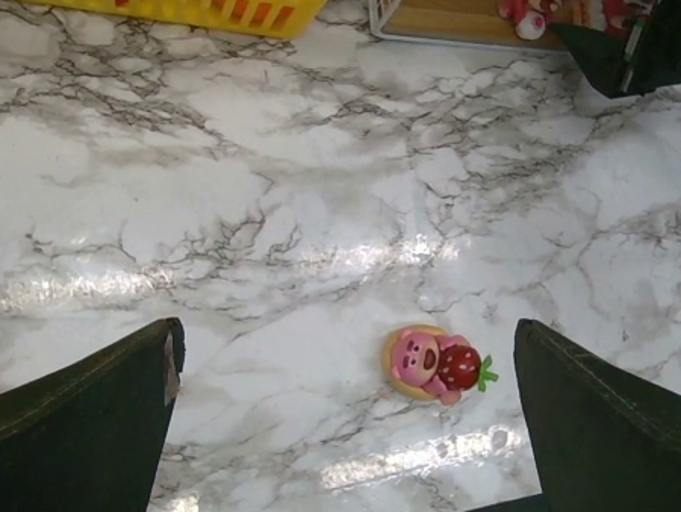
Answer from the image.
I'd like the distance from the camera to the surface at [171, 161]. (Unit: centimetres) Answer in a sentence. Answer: Measured from the camera, the surface at [171, 161] is 40.9 centimetres away.
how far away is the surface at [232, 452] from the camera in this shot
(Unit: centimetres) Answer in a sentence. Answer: The picture puts the surface at [232, 452] at a depth of 39.0 centimetres.
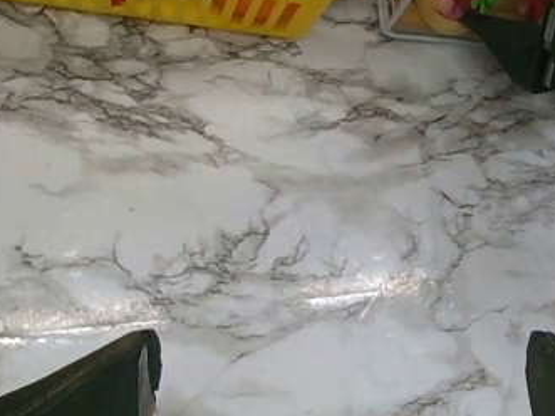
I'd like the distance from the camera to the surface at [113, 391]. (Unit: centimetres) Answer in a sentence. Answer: Measured from the camera, the surface at [113, 391] is 12.7 centimetres away.
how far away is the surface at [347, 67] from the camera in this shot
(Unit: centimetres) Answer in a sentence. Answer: The picture puts the surface at [347, 67] at a depth of 47.6 centimetres.
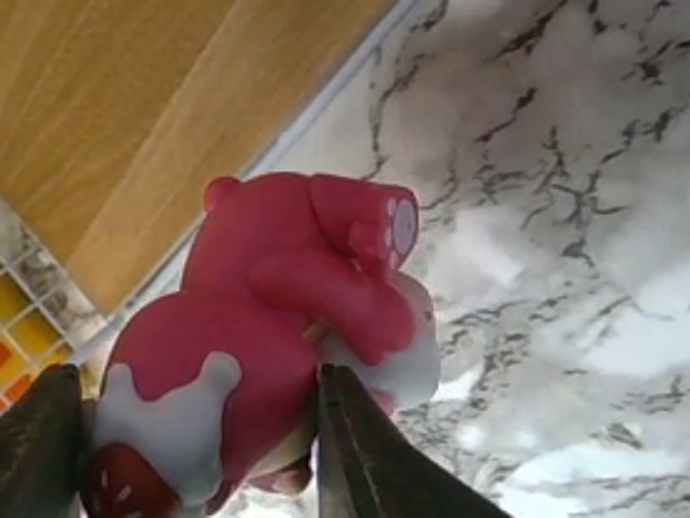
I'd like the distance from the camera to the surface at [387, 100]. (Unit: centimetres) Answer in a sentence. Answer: Measured from the camera, the surface at [387, 100] is 18.0 centimetres away.
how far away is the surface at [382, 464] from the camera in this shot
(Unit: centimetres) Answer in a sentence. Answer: The picture puts the surface at [382, 464] at a depth of 10.1 centimetres.
